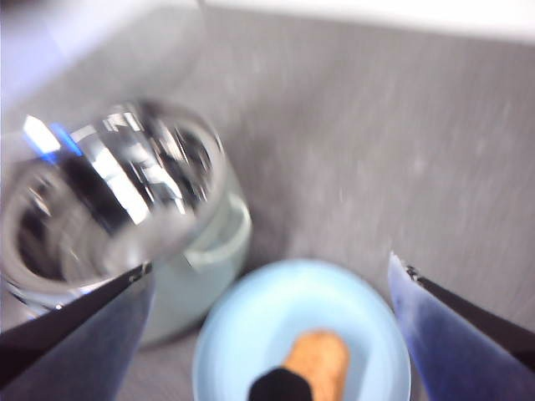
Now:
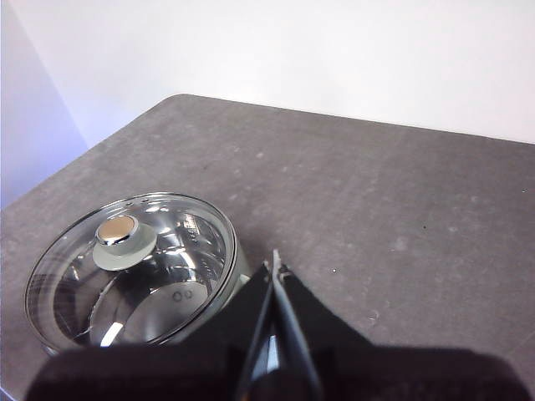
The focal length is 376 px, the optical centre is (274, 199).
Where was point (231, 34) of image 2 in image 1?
out of view
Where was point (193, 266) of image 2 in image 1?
[180, 195]
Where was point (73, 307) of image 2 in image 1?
[41, 236]
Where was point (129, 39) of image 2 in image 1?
out of view
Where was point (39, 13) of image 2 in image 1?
out of view
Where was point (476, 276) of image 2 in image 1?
[506, 199]
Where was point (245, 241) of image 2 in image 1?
[240, 164]
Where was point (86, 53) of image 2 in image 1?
out of view
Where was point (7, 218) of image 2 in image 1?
out of view
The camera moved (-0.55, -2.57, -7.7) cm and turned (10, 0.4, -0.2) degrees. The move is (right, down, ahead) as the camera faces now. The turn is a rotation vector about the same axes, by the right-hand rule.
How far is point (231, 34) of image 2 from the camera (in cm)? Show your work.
Match in image 1: out of view, so can't triangulate
Estimated depth ≈ 91.1 cm
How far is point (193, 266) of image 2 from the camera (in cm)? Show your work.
Match in image 1: (180, 195)
Lens distortion: small
With the camera's turn undone = (180, 195) rotated by (-10, -0.4, 0.2) degrees = (176, 261)
Parallax in x = 176 − 193 = -17 px
Pixels from centre = 176 − 274 = -98 px
Depth = (focal length × move right − pixels from centre × move ahead) ÷ parallax = (376 × (-0.55) − (-98) × (-7.7)) ÷ (-17) = (-206.8 − 754.6) ÷ (-17) = -961.4 ÷ (-17) = 56.6 cm
